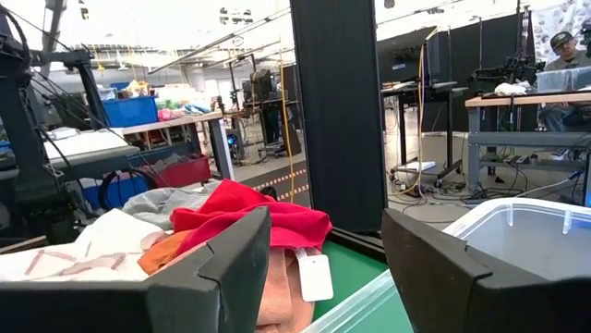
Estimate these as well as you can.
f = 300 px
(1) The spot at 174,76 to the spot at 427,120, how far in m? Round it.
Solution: 4.3
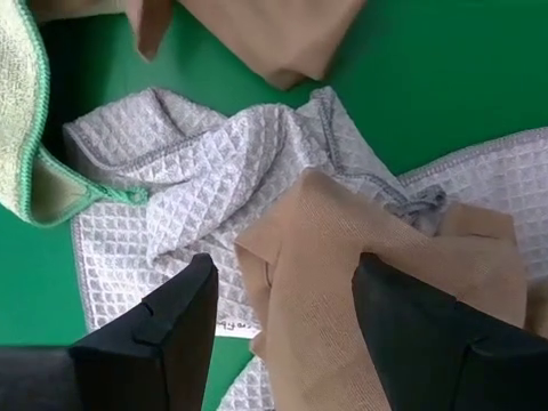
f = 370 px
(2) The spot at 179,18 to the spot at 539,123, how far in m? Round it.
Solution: 0.2
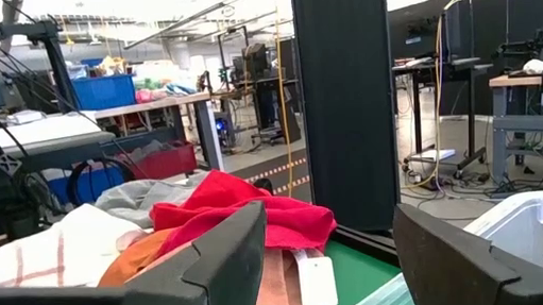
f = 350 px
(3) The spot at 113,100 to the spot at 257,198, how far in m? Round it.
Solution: 2.5
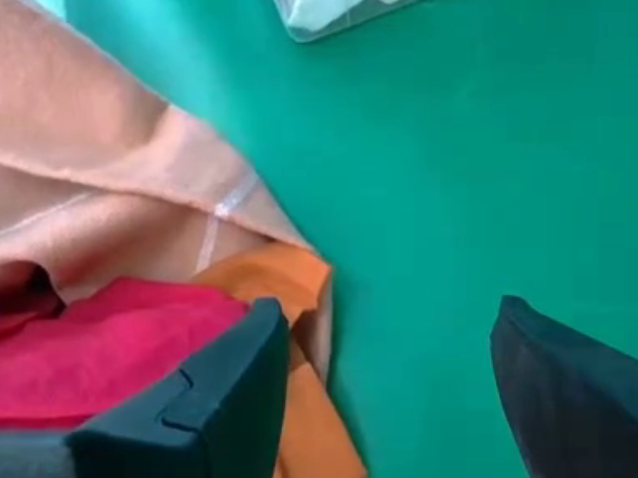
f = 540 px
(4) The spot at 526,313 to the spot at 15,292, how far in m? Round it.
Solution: 0.2
